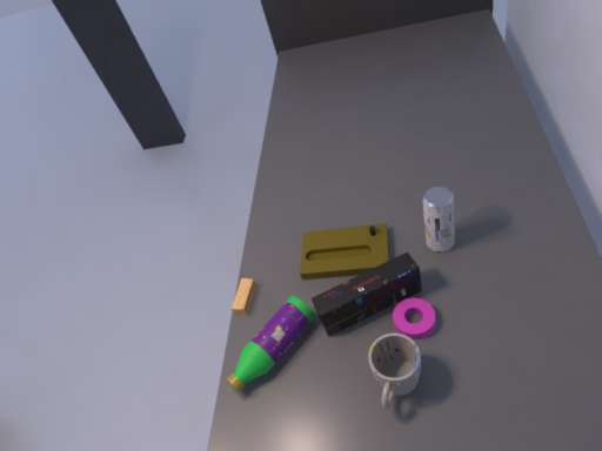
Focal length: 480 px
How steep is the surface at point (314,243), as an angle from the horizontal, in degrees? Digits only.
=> 2
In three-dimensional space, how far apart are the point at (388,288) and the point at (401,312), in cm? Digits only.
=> 5
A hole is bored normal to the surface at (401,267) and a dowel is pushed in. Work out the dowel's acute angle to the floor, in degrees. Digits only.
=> 89
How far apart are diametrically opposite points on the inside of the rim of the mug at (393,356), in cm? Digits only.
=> 7
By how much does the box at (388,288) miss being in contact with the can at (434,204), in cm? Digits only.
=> 7
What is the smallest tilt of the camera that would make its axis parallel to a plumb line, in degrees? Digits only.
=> 44
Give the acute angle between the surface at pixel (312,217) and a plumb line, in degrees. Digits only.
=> 90
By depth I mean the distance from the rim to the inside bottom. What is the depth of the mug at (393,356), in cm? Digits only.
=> 7
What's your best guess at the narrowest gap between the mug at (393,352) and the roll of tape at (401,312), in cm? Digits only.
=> 3
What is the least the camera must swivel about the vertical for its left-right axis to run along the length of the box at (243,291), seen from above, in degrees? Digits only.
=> 78
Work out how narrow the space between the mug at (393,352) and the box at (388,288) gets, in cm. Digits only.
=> 8
